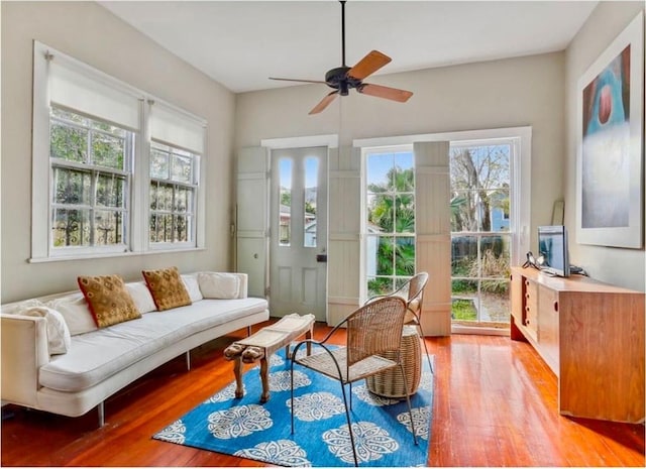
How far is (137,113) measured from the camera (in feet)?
11.4

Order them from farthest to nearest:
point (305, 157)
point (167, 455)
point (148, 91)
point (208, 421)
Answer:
point (305, 157) → point (148, 91) → point (208, 421) → point (167, 455)

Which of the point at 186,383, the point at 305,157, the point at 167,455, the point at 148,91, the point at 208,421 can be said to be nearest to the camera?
the point at 167,455

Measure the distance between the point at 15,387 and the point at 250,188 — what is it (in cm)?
329

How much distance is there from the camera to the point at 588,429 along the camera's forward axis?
2.15m

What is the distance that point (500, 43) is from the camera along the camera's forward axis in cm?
365

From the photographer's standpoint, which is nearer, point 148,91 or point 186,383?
point 186,383

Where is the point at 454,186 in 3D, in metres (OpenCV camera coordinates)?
(1.56, -0.57, 4.20)

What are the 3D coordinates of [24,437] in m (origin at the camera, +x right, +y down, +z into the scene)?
(-1.71, 1.16, 2.03)

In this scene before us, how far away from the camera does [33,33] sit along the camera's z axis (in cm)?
261

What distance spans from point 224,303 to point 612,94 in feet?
12.5

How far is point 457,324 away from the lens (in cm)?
420

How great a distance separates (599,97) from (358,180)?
2.38 metres

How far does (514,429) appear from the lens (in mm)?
2139

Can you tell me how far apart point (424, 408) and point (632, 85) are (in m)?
2.63

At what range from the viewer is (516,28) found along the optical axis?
3383 millimetres

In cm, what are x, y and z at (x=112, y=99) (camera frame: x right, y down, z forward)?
(-191, -123, 321)

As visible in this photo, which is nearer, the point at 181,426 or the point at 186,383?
the point at 181,426

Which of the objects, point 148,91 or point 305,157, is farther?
point 305,157

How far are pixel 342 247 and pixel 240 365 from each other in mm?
2215

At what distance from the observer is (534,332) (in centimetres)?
296

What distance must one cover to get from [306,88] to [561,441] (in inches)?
173

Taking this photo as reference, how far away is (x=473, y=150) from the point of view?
163 inches
